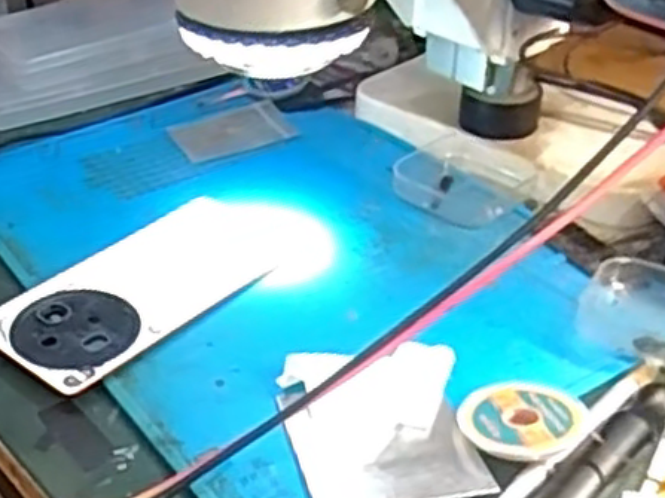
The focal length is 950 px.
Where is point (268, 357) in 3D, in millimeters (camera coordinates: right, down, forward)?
(-30, 48, 423)

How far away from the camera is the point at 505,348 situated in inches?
17.33

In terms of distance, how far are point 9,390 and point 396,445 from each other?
16.6 centimetres

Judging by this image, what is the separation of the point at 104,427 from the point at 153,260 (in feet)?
0.364

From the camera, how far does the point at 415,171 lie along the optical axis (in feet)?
1.808

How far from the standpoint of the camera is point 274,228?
49.2 centimetres

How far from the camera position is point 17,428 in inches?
15.02

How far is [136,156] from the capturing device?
591mm

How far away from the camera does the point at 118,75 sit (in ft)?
2.156

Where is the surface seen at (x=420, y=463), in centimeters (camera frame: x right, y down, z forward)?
(3.1, 8.2, 37.6)

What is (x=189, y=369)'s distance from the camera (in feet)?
1.367

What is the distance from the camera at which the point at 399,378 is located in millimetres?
403

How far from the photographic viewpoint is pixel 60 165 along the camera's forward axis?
0.581 metres

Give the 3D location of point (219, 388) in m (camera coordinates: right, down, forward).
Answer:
(-0.050, 0.060, 0.408)
